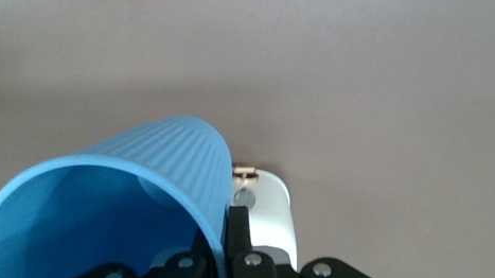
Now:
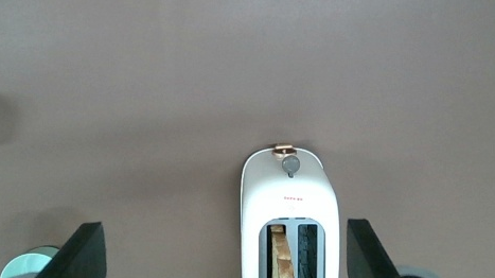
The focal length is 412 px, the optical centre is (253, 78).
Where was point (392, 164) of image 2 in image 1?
[370, 199]
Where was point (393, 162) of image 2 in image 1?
[372, 197]
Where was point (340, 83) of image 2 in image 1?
[320, 100]
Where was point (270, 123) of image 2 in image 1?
[233, 139]
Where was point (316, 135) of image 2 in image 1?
[285, 157]
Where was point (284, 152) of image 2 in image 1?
[244, 176]
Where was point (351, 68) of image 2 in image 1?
[334, 83]
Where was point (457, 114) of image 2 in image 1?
[452, 148]
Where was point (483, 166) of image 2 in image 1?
[475, 210]
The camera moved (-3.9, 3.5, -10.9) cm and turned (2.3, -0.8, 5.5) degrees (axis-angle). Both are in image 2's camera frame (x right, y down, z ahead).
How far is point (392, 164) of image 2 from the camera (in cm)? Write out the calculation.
Same point in image 1: (370, 199)
Lens distortion: small
Corrected for the turn = (370, 199) rotated by (-2.3, 0.8, -5.5) degrees = (390, 205)
Disparity in y = 205 - 164 = 41 px
Pixels from centre = 205 - 78 = 127 px
Depth = (focal length × move down - pixels from centre × move ahead) / disparity = (412 × 3.5 - 127 × (-10.9)) / 41 = (1442 - (-1384.3)) / 41 = 2826.3 / 41 = 68.9 cm
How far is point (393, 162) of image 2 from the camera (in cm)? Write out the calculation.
Same point in image 1: (372, 197)
Lens distortion: small
Corrected for the turn = (372, 197) rotated by (-2.3, 0.8, -5.5) degrees = (392, 203)
Disparity in y = 203 - 162 = 41 px
Pixels from centre = 203 - 78 = 125 px
Depth = (focal length × move down - pixels from centre × move ahead) / disparity = (412 × 3.5 - 125 × (-10.9)) / 41 = (1442 - (-1362.5)) / 41 = 2804.5 / 41 = 68.4 cm
